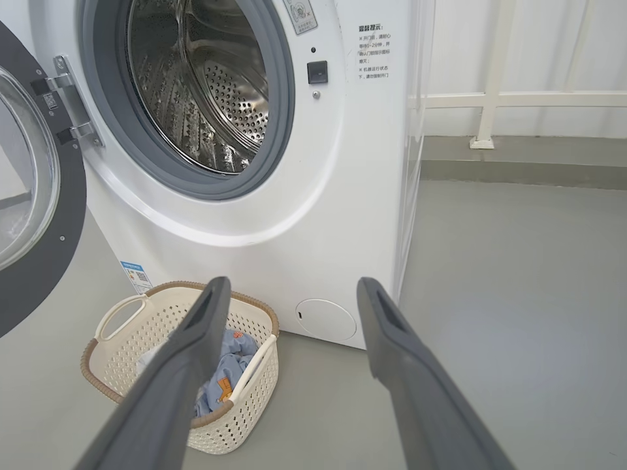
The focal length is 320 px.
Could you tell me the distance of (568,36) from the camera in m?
0.882

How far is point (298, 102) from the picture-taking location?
0.363m

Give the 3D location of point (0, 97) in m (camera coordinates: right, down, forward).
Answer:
(-0.405, -0.179, 0.367)

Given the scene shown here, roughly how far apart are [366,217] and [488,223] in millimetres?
616

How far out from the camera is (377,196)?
1.244 ft

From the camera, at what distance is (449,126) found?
3.681 ft

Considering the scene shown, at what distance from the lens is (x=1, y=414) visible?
0.514 meters

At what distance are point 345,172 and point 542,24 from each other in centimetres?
91.2

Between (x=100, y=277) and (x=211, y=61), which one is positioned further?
(x=100, y=277)

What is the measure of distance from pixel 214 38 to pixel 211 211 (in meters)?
0.397

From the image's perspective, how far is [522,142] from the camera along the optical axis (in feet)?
3.650

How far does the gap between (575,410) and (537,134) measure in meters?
0.951

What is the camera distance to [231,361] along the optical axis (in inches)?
19.33

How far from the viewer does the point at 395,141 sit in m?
0.337

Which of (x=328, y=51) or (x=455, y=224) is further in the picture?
(x=455, y=224)

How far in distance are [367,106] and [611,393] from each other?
1.792 feet

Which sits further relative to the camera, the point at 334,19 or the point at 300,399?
the point at 300,399

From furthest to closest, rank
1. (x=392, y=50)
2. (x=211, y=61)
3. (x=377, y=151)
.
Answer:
(x=211, y=61)
(x=377, y=151)
(x=392, y=50)

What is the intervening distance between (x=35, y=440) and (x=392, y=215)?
66.2 centimetres

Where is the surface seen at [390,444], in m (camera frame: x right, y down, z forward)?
(0.106, 0.288, 0.454)

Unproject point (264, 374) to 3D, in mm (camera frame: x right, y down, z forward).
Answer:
(-67, 189, 435)

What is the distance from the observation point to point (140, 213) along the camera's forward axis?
1.768ft

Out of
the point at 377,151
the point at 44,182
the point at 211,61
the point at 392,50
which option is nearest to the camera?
the point at 392,50
